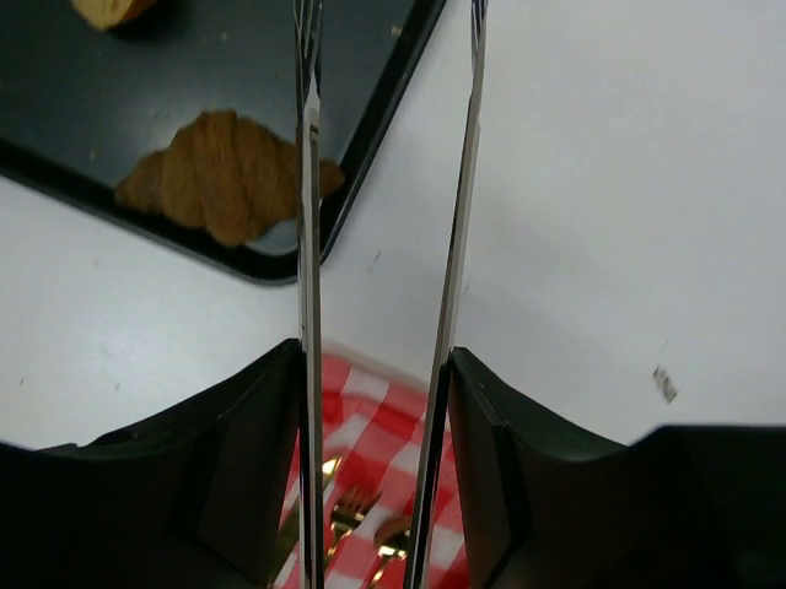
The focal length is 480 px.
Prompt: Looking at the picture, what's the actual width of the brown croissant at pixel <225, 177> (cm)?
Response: around 7.9 cm

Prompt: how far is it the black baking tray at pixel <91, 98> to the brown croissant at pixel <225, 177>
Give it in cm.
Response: around 10.6 cm

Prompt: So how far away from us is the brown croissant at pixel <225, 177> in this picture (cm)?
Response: around 24.2 cm

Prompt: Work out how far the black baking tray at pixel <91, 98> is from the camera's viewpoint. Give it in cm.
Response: around 27.1 cm

